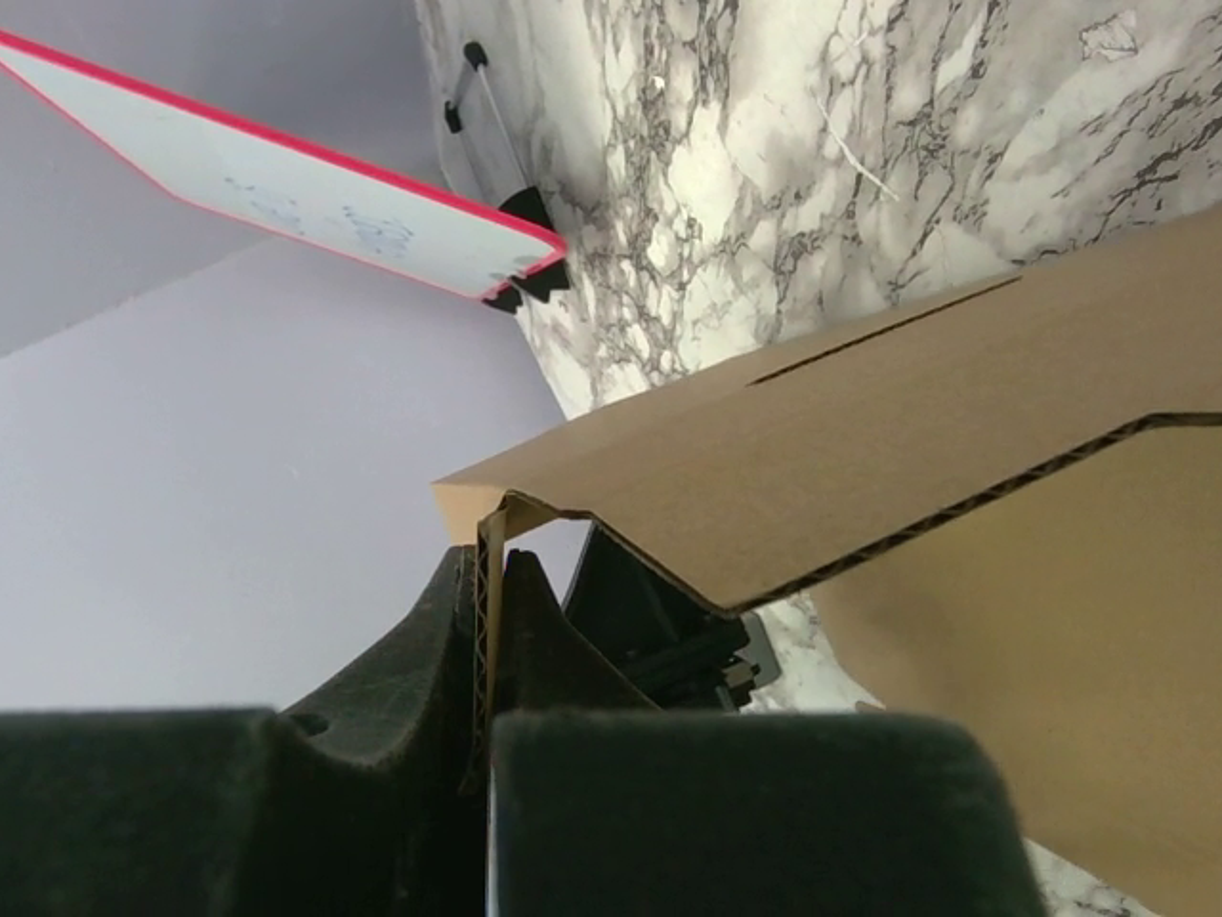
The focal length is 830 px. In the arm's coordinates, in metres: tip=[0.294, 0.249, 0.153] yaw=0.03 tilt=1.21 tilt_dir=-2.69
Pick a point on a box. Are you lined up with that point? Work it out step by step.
Box: pixel (1018, 463)
Where the gripper would land if lowered vertically: (1139, 299)
Error right in the picture ≈ 0.023 m, ignoring height (the point only appears left of the landing spot because of the viewpoint)
Error up in the picture ≈ 0.067 m, ignoring height (the point only appears below the landing spot because of the viewpoint)
Picture right, in the arm's axes = (cos(yaw), sin(yaw)) = (cos(0.03), sin(0.03)) = (1.000, 0.030)
Picture up, in the arm's axes = (-sin(yaw), cos(yaw)) = (-0.030, 1.000)
Move = error right × picture right + error up × picture up = 0.023 × (1.000, 0.030) + 0.067 × (-0.030, 1.000) = (0.021, 0.068) m
New position = tip + move = (0.294, 0.249) + (0.021, 0.068) = (0.315, 0.317) m
Distance to move = √(0.021² + 0.068²) = 0.071 m
Lined up (within 0.02 m)? 0.071 ≥ 0.02, so no
